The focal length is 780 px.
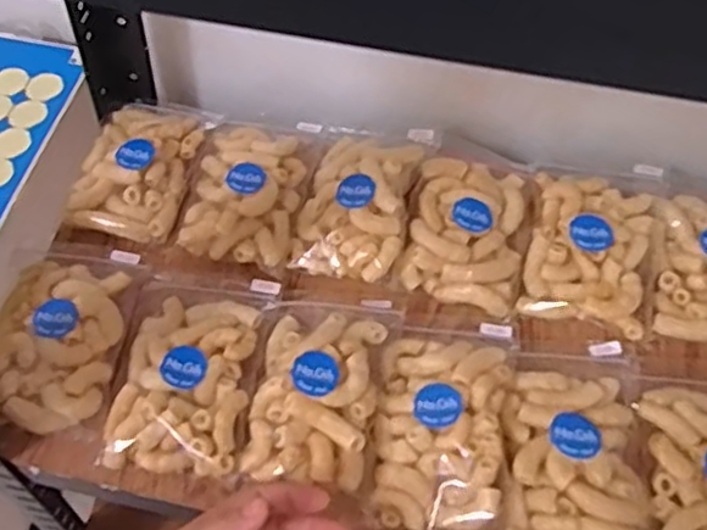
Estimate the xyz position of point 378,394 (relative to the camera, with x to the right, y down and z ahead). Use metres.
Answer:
(0.014, 0.080, 0.517)

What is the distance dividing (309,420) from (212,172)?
0.207m

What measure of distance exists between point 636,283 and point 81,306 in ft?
1.248

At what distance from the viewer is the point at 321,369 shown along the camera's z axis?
0.496 metres

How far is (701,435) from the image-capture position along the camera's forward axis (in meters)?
0.513

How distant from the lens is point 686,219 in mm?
586

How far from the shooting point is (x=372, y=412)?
1.674 feet

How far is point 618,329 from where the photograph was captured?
556mm

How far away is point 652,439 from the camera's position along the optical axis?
51.8 cm

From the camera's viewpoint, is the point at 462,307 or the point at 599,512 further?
the point at 462,307

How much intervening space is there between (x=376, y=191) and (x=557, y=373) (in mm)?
170

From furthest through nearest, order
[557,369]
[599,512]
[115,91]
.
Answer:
[115,91]
[557,369]
[599,512]

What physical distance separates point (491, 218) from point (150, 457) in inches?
11.30

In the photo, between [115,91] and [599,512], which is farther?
[115,91]

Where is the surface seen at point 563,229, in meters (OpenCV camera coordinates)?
(0.151, -0.028, 0.584)

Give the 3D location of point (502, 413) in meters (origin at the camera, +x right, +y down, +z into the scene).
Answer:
(0.090, 0.089, 0.512)

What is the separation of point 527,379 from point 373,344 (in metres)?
0.100

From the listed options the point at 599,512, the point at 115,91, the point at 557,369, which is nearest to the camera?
the point at 599,512

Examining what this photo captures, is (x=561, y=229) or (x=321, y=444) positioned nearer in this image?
(x=321, y=444)

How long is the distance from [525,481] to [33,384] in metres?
0.306

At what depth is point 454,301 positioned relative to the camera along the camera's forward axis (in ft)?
1.825

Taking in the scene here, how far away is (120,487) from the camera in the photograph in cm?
48.8

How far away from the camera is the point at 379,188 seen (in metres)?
0.567
